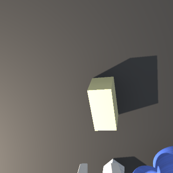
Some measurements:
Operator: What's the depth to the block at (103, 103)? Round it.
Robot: Around 24 centimeters.
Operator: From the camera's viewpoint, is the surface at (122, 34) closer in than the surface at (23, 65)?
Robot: yes
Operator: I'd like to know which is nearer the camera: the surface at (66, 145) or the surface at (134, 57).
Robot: Looks like the surface at (134, 57).
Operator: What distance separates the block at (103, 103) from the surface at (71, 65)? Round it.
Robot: 7 centimeters or so.
